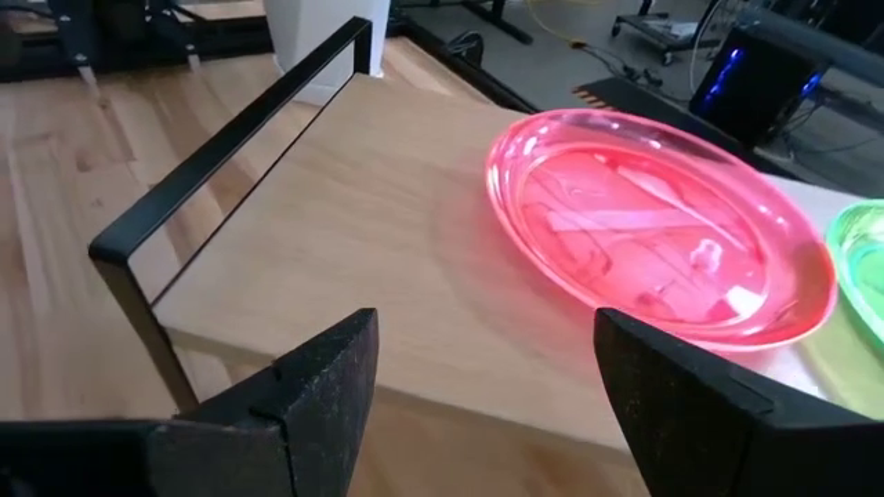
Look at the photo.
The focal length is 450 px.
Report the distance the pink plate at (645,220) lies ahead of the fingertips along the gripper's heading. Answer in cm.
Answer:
Approx. 10.6 centimeters.
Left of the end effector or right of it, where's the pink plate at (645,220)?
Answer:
Right.
